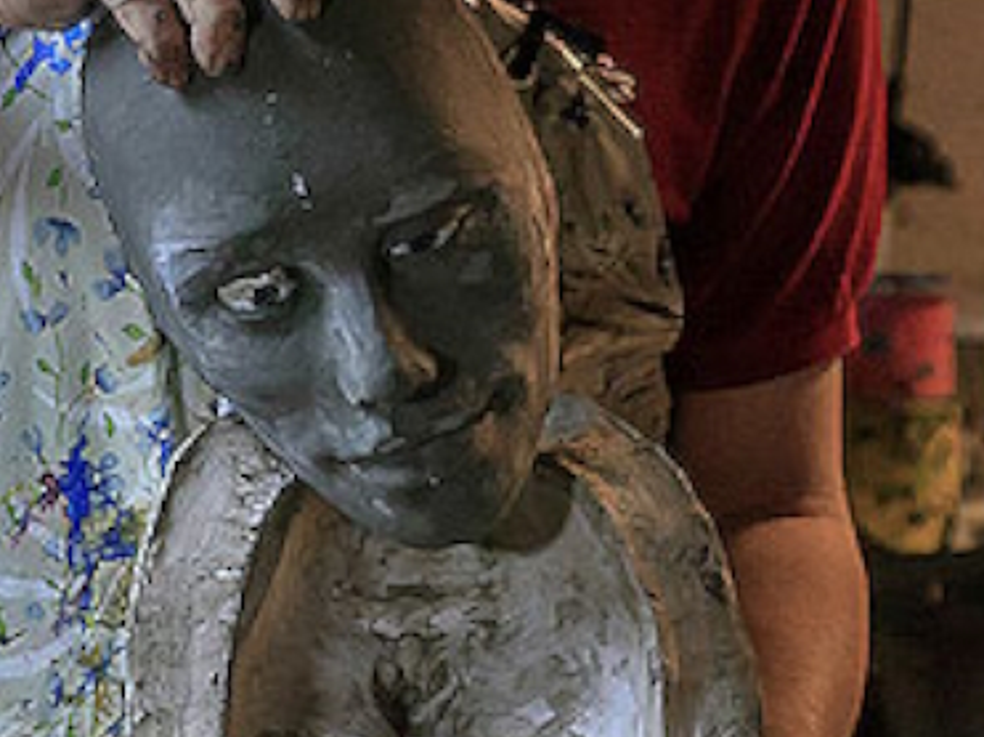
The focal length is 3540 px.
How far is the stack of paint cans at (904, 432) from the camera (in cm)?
371.5
